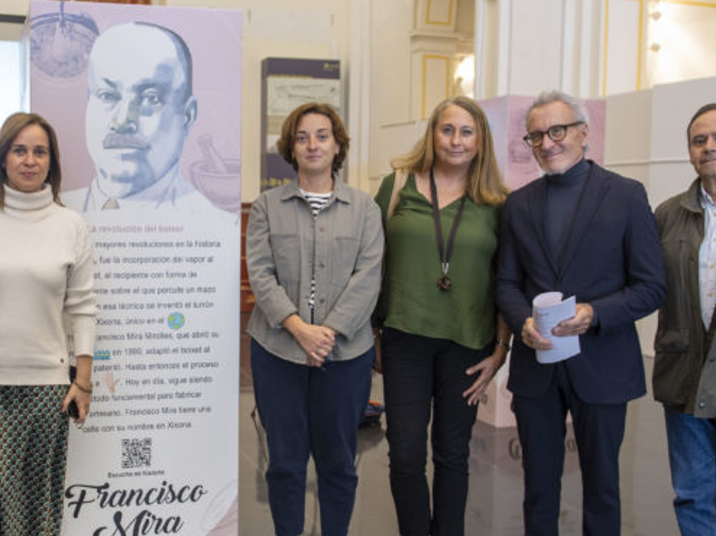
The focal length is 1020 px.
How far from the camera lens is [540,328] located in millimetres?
2797

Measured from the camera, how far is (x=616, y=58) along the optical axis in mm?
8990

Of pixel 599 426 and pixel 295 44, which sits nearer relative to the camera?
pixel 599 426

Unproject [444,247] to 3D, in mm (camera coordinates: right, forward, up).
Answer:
(249, 3060, 58)

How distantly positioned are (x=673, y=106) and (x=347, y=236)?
5.55 m

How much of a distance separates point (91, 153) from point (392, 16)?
1058 cm

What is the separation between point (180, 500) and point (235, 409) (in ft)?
1.12

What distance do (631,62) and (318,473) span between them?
22.4 feet

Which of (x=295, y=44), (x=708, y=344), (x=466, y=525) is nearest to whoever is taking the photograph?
(x=708, y=344)

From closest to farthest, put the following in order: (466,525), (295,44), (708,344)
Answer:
1. (708,344)
2. (466,525)
3. (295,44)

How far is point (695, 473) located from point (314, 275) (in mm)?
1203

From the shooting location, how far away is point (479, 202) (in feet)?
10.1

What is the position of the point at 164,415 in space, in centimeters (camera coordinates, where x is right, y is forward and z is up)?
(-61, 315, -47)

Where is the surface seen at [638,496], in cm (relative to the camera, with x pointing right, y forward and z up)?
(119, 454, -98)

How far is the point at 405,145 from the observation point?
835 centimetres

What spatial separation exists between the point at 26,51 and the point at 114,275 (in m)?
0.74

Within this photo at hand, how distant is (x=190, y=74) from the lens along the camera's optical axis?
3.11 metres

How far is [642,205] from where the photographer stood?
289cm

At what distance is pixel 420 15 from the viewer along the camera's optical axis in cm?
1268

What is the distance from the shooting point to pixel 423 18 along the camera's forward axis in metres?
12.7

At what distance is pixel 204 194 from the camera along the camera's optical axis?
3143 millimetres

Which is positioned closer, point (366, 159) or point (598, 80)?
point (598, 80)

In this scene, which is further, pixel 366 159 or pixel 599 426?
pixel 366 159
